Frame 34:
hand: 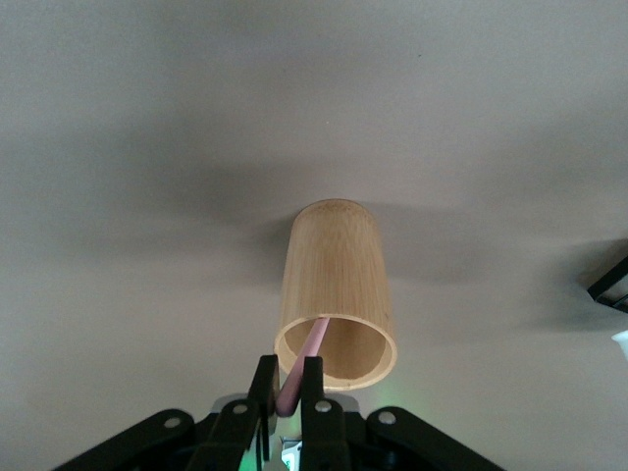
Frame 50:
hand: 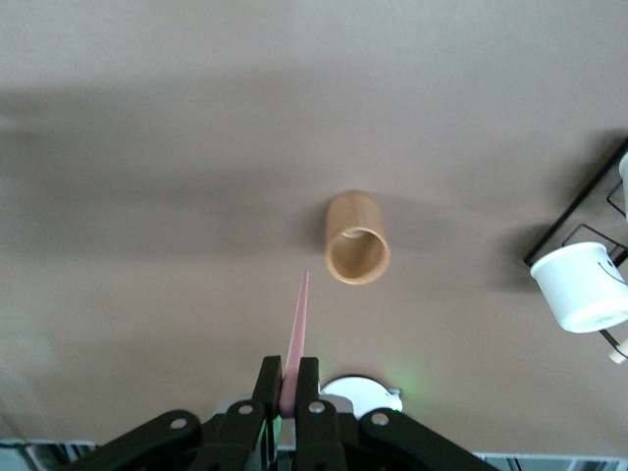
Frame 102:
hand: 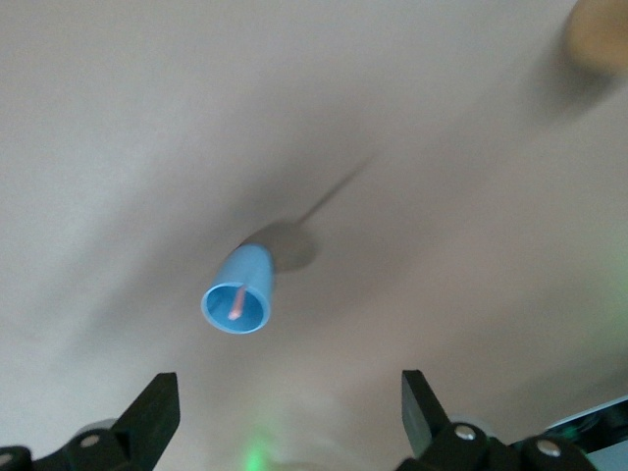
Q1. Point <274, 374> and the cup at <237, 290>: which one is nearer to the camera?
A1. cup at <237, 290>

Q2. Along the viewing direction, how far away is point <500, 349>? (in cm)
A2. 60.6

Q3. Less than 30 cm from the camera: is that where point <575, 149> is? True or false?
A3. false

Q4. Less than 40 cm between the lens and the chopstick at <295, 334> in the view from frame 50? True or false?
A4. true

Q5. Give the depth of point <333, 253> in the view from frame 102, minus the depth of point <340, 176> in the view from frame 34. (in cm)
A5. 21.0

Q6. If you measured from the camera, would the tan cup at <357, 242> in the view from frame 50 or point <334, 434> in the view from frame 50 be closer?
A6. point <334, 434> in the view from frame 50

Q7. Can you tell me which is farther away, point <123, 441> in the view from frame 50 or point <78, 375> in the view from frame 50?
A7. point <78, 375> in the view from frame 50

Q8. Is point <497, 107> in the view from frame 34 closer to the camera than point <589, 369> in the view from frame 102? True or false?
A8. true

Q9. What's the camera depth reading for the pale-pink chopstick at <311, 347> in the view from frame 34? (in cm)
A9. 19.4

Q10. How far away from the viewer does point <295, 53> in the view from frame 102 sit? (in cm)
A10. 38.5

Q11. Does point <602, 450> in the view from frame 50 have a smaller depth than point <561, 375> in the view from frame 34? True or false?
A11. false

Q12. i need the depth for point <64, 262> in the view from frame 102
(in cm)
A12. 52.8

